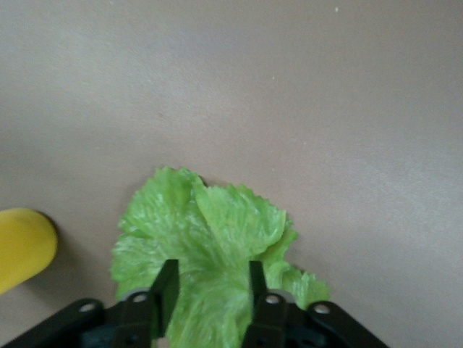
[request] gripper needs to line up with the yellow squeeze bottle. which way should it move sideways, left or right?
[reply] left
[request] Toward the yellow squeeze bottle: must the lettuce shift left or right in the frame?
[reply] left
